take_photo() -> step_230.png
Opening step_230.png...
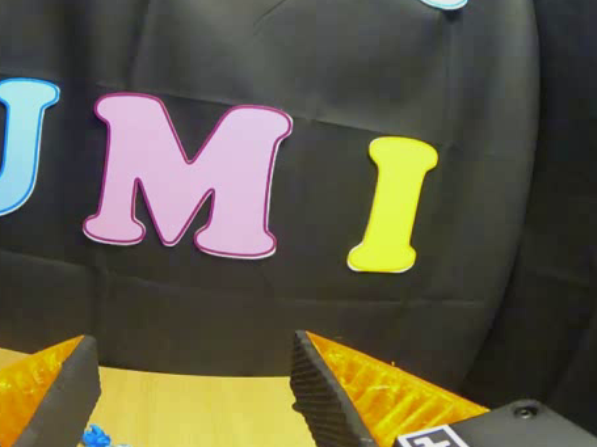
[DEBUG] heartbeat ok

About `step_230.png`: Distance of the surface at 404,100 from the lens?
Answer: 0.855 m
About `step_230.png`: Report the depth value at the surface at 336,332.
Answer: 0.891 m
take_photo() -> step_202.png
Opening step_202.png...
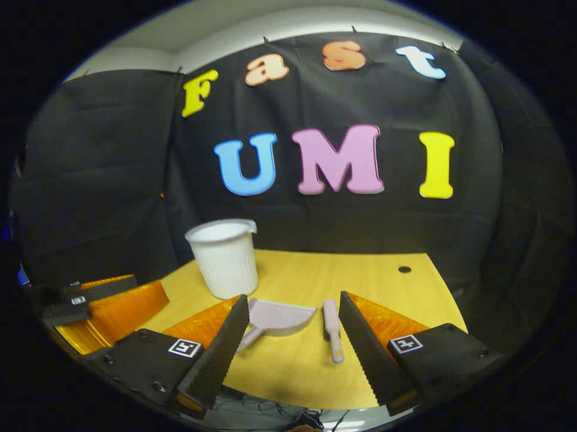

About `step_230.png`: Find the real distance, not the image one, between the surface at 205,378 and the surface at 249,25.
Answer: 0.816 m
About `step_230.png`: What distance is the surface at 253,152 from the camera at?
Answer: 0.761 m
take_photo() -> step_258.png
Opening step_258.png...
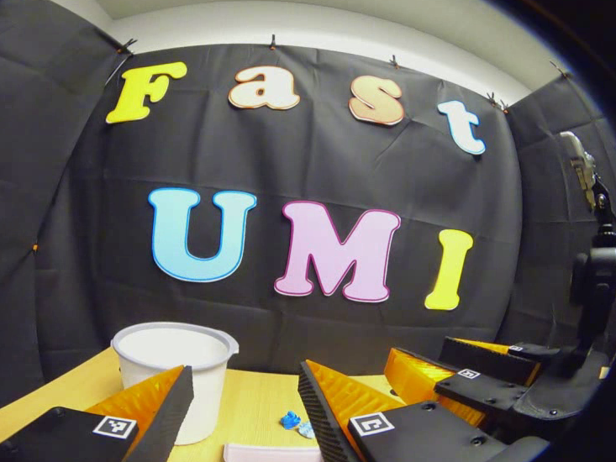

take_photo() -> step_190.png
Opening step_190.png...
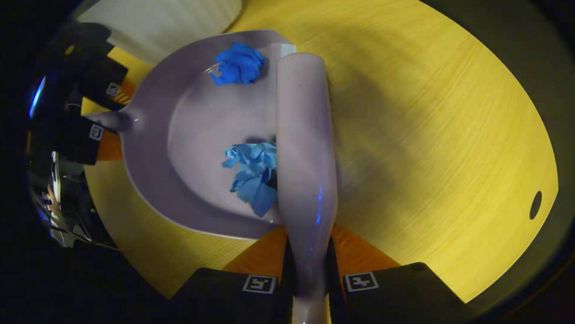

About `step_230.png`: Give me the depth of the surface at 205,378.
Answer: 0.811 m
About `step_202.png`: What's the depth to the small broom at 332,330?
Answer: 0.286 m
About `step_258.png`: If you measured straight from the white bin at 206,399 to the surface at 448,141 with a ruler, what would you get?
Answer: 1.113 m
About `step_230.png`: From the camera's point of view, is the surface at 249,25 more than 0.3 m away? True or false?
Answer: True
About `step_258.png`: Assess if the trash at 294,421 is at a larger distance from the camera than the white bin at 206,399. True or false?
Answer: True
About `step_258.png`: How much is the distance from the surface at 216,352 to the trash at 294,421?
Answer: 0.261 m
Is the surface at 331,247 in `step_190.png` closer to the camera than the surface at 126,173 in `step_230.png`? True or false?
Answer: True
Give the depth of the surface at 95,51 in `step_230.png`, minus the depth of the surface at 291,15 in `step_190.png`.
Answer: 0.461 m
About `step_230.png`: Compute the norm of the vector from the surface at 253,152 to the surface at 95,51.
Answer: 0.373 m
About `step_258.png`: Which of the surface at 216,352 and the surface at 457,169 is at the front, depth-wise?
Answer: The surface at 216,352
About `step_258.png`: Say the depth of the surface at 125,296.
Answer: 0.665 m
